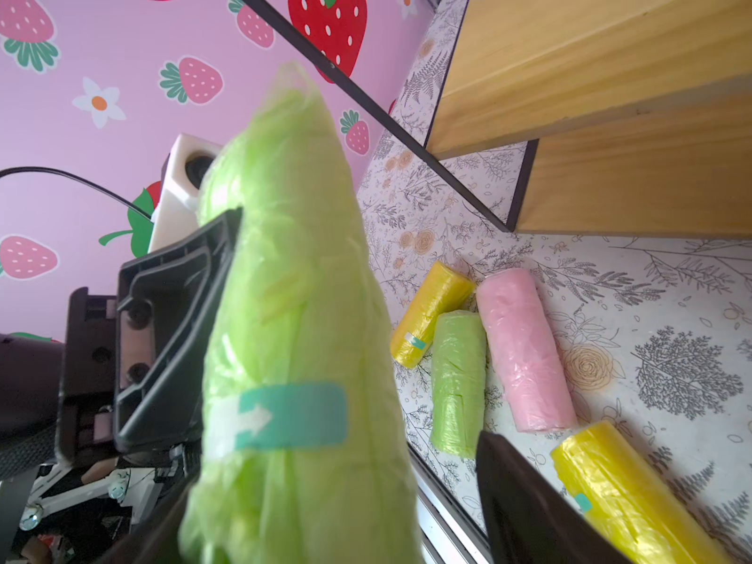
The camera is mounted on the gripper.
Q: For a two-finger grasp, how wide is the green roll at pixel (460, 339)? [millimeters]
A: 54
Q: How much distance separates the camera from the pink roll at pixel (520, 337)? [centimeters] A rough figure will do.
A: 29
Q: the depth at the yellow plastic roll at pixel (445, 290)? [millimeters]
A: 385
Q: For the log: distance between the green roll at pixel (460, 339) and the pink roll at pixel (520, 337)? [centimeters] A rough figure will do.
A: 6
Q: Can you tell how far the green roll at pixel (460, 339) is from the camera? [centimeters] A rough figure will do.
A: 34
